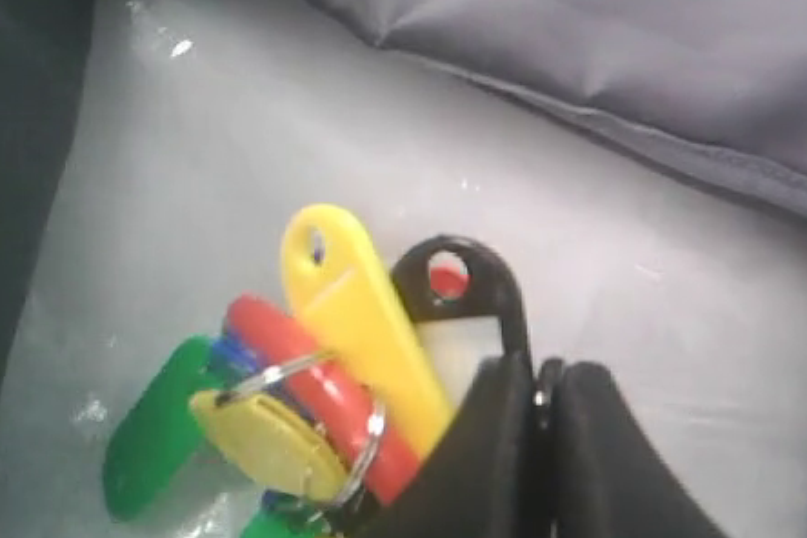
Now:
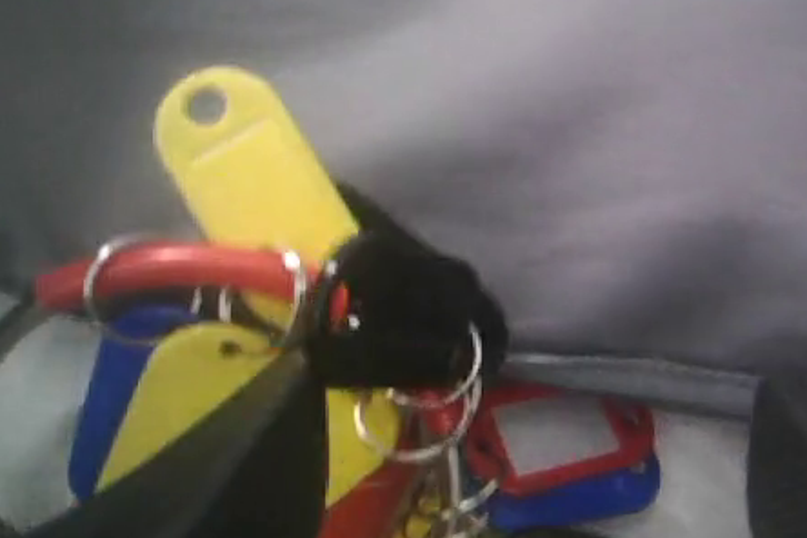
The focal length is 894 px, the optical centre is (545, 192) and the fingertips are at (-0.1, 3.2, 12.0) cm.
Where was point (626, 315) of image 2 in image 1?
[752, 120]
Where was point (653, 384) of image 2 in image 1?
[755, 181]
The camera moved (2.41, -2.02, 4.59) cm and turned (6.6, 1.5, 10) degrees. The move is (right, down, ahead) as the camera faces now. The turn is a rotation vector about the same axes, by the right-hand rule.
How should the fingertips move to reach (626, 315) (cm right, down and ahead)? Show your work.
In image 1: (752, 120)
Lens distortion: small
Without the rotation = (752, 120) rotated by (-6.6, -1.5, -10) degrees = (720, 190)
Shift in y = 190 - 315 = -125 px
Pixels from centre = 190 - 192 = -2 px
Depth = (focal length * move down - pixels from centre * move ahead) / shift = (894 * (-2.02) - (-2) * 4.59) / (-125) = (-1805.88 - (-9.18)) / (-125) = -1796.7 / (-125) = 14.4 cm
Right of the camera = (x - centre x) * depth / focal length = (626 - 545) * 14.4 / 894 = 1.3 cm
Down from the camera = (y - centre y) * depth / focal length = (315 - 192) * 14.4 / 894 = 2.0 cm
From the fingertips = (right, down, depth) - fingertips = (1.3, 2.0, 14.4) - (-0.1, 3.2, 12.0) = (1.4, -1.2, 2.4) cm
Between the fingers? no
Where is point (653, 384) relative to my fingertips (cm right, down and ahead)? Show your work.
In image 1: (755, 181)
Lens distortion: small
Without the rotation = (755, 181) rotated by (-6.6, -1.5, -10) degrees = (735, 249)
Shift in y = 249 - 384 = -135 px
Pixels from centre = 249 - 192 = 57 px
Depth = (focal length * move down - pixels from centre * move ahead) / shift = (894 * (-2.02) - 57 * 4.59) / (-135) = (-1805.88 - 261.63) / (-135) = -2067.51 / (-135) = 15.3 cm
Right of the camera = (x - centre x) * depth / focal length = (653 - 545) * 15.3 / 894 = 1.8 cm
Down from the camera = (y - centre y) * depth / focal length = (384 - 192) * 15.3 / 894 = 3.3 cm
From the fingertips = (right, down, depth) - fingertips = (1.8, 3.3, 15.3) - (-0.1, 3.2, 12.0) = (1.9, 0.1, 3.3) cm
Between the fingers? no
